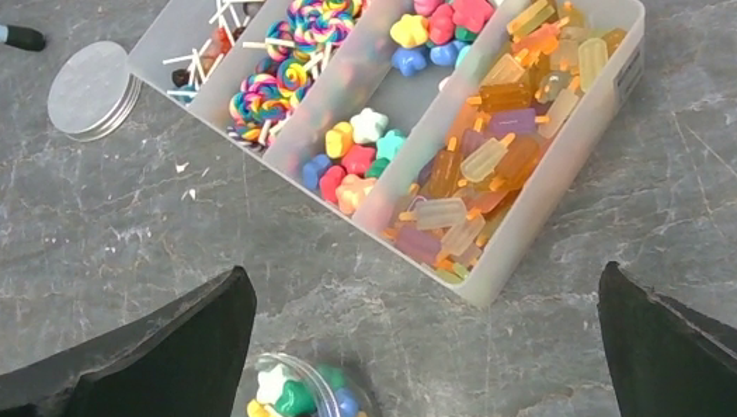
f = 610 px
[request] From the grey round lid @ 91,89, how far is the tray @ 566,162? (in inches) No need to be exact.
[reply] 15 in
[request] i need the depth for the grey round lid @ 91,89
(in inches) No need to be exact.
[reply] 20 in
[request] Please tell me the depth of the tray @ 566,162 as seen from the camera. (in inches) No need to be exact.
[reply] 12 in
